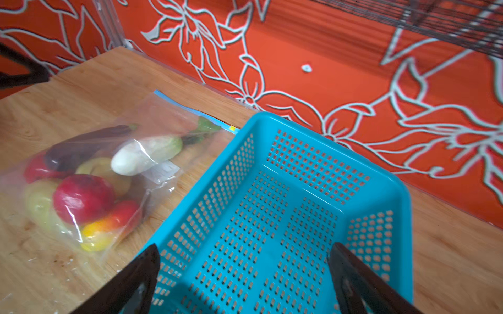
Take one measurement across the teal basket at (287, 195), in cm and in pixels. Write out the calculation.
True size ≈ 31.0 cm
Edges: (172, 213), (410, 213)
Apparent size = 410 - 172 = 238 px
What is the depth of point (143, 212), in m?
0.307
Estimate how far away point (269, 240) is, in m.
0.297
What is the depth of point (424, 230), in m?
0.338
